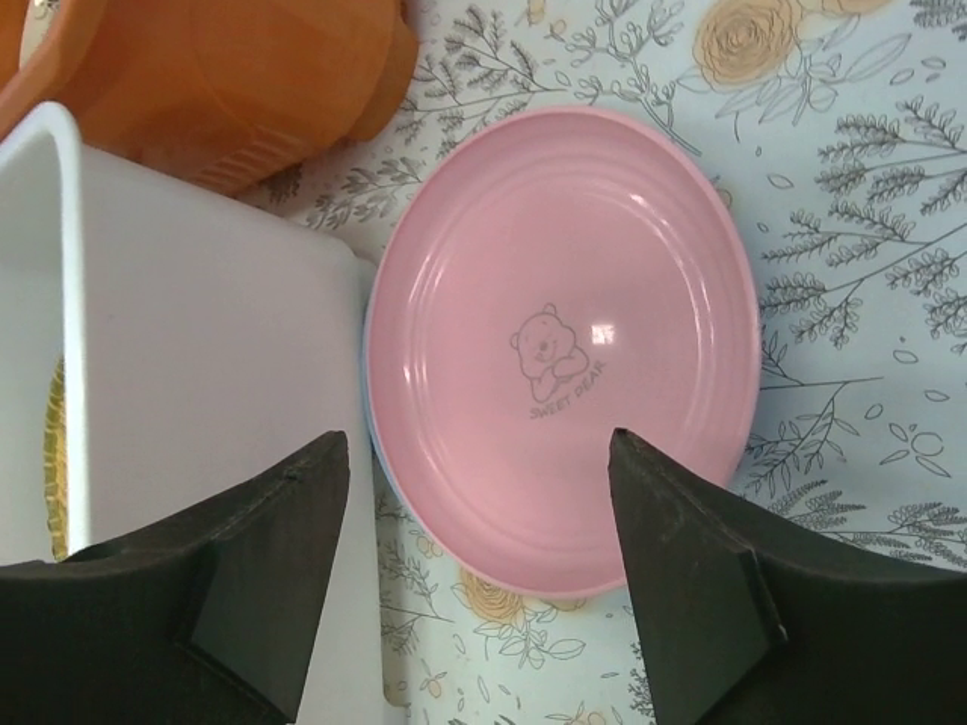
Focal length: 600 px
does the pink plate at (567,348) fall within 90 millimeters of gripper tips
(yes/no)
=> No.
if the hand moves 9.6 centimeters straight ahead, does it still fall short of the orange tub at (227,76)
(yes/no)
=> Yes.
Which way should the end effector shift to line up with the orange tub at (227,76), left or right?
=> Left, that's it.
